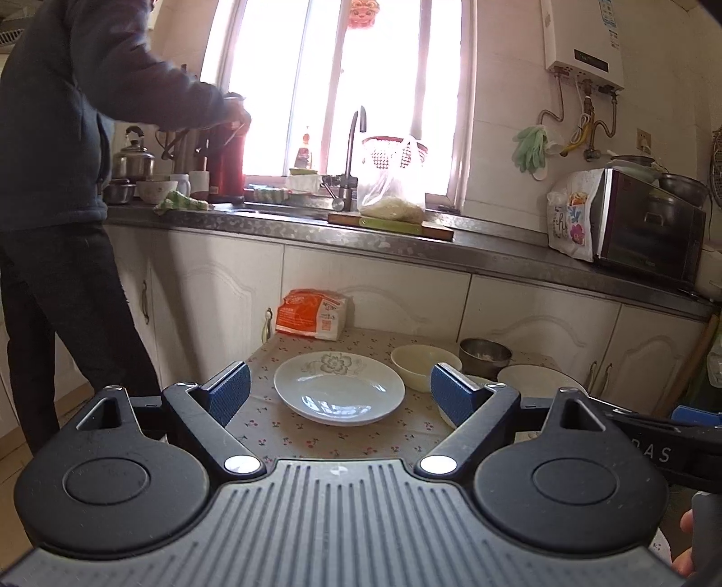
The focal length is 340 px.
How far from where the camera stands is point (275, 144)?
1143 millimetres

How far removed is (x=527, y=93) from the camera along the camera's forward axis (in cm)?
87.7

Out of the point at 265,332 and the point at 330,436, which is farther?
the point at 265,332

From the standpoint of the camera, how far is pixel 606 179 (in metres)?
0.624

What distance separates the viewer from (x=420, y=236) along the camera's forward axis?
634 millimetres

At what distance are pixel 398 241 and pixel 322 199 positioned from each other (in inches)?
17.04

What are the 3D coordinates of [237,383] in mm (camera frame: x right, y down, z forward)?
(-42, 34, 118)

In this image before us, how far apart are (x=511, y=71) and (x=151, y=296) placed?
1.288 m

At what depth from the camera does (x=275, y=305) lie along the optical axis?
684mm

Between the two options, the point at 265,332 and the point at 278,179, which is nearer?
the point at 265,332

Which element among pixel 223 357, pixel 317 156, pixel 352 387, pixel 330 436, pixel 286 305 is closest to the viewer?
pixel 330 436

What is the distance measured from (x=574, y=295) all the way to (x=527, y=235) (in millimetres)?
468

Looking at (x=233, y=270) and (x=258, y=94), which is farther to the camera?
(x=258, y=94)

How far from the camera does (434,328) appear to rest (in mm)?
639

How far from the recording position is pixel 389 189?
2.312 feet

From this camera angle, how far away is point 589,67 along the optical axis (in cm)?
70.8

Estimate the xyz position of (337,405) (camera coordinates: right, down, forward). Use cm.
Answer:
(-1.6, 13.5, 39.2)

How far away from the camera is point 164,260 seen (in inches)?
27.95

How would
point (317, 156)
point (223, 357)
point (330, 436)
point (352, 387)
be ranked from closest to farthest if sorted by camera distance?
point (330, 436), point (352, 387), point (223, 357), point (317, 156)

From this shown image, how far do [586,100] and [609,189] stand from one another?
1.555ft

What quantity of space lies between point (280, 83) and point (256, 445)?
129.1 cm

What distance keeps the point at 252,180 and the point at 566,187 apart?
1.052 m

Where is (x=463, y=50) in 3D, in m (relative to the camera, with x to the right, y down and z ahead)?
(0.409, -0.872, 0.949)
